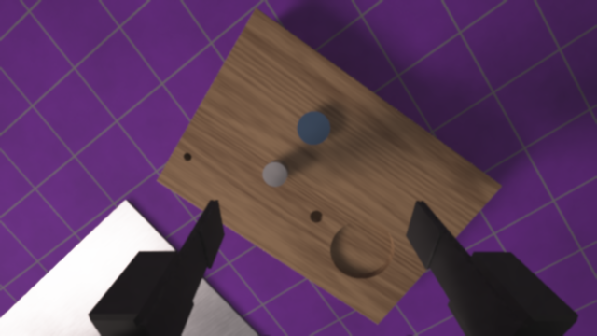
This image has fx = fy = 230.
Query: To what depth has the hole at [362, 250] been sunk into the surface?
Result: 5 millimetres.
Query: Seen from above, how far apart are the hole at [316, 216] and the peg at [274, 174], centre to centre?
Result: 41 millimetres.
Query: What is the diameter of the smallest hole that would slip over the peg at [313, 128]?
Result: 20 millimetres.
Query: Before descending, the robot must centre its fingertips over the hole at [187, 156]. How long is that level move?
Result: 89 millimetres.
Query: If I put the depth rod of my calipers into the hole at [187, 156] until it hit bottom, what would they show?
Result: 9 millimetres.
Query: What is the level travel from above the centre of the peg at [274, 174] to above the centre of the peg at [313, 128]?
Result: 36 millimetres.
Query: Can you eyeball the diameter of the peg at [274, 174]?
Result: 15 millimetres.
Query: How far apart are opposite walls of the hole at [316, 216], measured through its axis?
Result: 9 millimetres.
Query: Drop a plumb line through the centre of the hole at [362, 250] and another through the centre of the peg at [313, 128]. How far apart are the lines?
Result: 90 millimetres.
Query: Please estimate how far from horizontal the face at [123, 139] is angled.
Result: 0°.
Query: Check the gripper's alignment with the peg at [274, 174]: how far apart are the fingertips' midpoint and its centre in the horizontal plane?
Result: 31 millimetres.
